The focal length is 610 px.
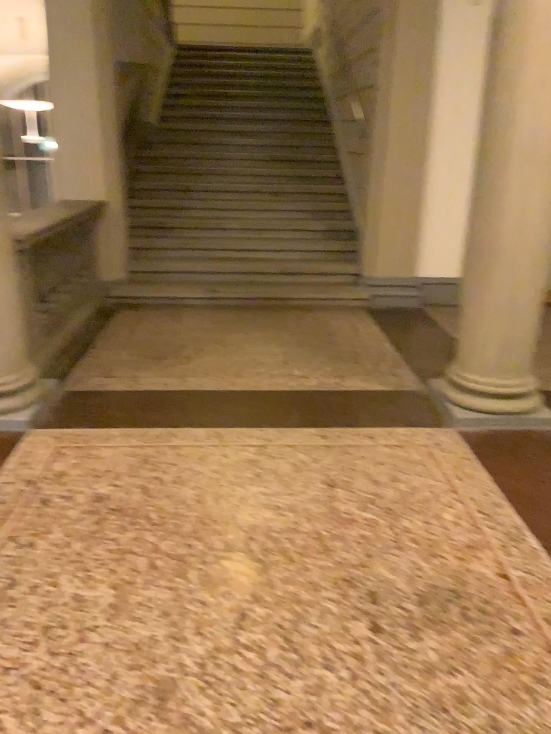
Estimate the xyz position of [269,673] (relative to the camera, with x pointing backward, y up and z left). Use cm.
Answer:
(-169, -87, 1)

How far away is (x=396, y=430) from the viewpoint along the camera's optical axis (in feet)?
10.2

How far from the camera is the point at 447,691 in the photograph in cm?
165

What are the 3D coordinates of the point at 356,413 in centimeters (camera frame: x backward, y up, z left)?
(-330, -29, -44)

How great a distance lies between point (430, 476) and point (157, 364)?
6.43 feet

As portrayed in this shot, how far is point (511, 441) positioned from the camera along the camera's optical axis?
302 centimetres

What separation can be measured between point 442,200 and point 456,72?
600mm

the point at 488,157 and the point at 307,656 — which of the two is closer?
the point at 307,656

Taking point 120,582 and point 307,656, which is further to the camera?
point 120,582

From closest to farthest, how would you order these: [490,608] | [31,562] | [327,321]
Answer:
[490,608], [31,562], [327,321]

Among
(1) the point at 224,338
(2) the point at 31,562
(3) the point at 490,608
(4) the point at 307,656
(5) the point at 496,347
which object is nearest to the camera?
(4) the point at 307,656

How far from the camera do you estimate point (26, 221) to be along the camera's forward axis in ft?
13.9

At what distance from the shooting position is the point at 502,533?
232 cm

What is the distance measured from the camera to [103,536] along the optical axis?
224cm

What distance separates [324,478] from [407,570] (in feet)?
2.11

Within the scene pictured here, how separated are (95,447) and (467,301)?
2008 mm

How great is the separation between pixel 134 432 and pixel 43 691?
1.49m

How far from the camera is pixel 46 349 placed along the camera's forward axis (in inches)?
148

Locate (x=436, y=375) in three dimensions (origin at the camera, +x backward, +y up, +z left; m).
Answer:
(-3.73, -0.10, -0.99)

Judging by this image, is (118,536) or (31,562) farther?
(118,536)

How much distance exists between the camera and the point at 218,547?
7.20ft

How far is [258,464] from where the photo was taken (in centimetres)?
277

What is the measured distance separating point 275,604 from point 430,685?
510mm
